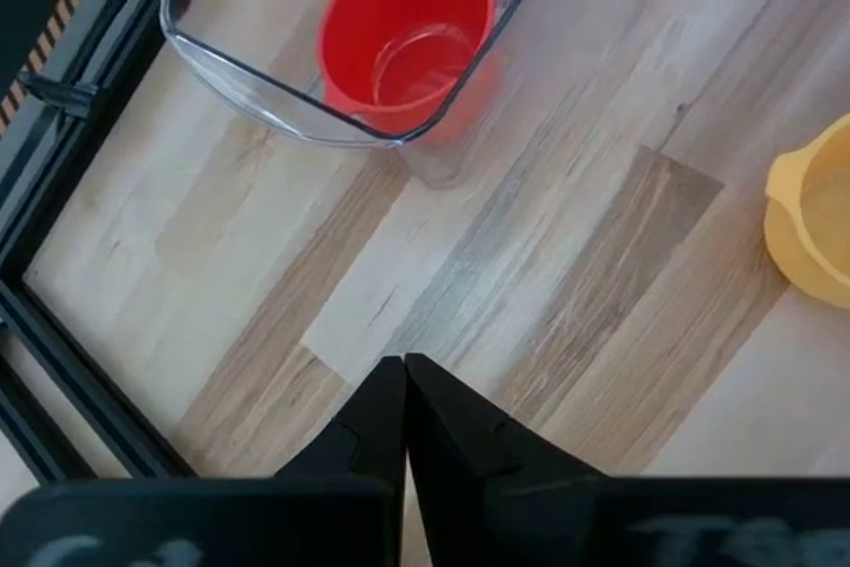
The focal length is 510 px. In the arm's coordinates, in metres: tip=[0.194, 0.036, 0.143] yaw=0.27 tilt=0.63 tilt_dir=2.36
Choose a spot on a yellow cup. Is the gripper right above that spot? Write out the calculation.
Yellow cup: at (798, 180)
Going straight down, the gripper lands at: (482, 382)
Gap right in the image ≈ 0.120 m
Gap up in the image ≈ 0.071 m
Image right, in the arm's axes = (cos(yaw), sin(yaw)) = (cos(0.27), sin(0.27)) = (0.964, 0.267)
Image up, in the arm's axes = (-sin(yaw), cos(yaw)) = (-0.267, 0.964)
Move = gap right · image right + gap up · image up = 0.120 · (0.964, 0.267) + 0.071 · (-0.267, 0.964) = (0.097, 0.100) m
Target = tip + move = (0.194, 0.036) + (0.097, 0.100) = (0.291, 0.136) m
Distance to move = √(0.097² + 0.100²) = 0.139 m
Lined up (within 0.02 m)? 0.139 ≥ 0.02, so no
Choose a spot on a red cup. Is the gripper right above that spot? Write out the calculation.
Red cup: at (400, 46)
Going straight down, the gripper lands at: (482, 382)
Gap right in the image ≈ -0.037 m
Gap up in the image ≈ 0.192 m
Image right, in the arm's axes = (cos(yaw), sin(yaw)) = (cos(0.27), sin(0.27)) = (0.964, 0.267)
Image up, in the arm's axes = (-sin(yaw), cos(yaw)) = (-0.267, 0.964)
Move = gap right · image right + gap up · image up = -0.037 · (0.964, 0.267) + 0.192 · (-0.267, 0.964) = (-0.087, 0.175) m
Target = tip + move = (0.194, 0.036) + (-0.087, 0.175) = (0.107, 0.211) m
Distance to move = √((-0.087)² + 0.175²) = 0.195 m
Lined up (within 0.02 m)? 0.195 ≥ 0.02, so no
